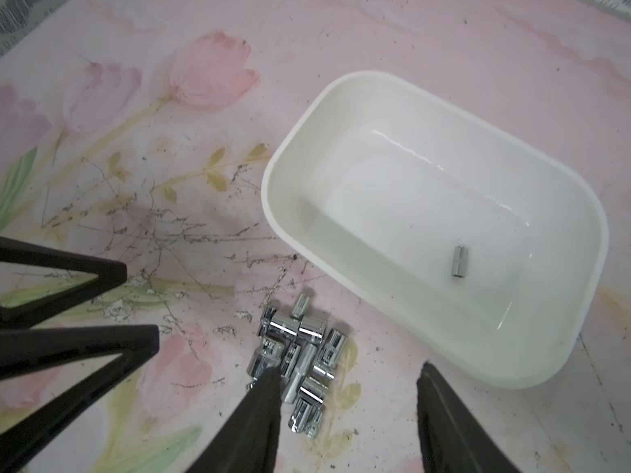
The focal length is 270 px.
<question>How far is the white rounded-rectangular plastic storage box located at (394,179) in front of your fingers, counting only the direction they point? Use a full sentence.</question>
<answer>The remaining forward travel before the fingers are even with the white rounded-rectangular plastic storage box is 20.8 cm.</answer>
<question>What's the left-right and up-down distance between where the gripper is pointing and the white rounded-rectangular plastic storage box? Use a full sentence.</question>
<answer>Getting the TCP in line with the white rounded-rectangular plastic storage box takes 4.8 cm right and 0.2 cm up.</answer>
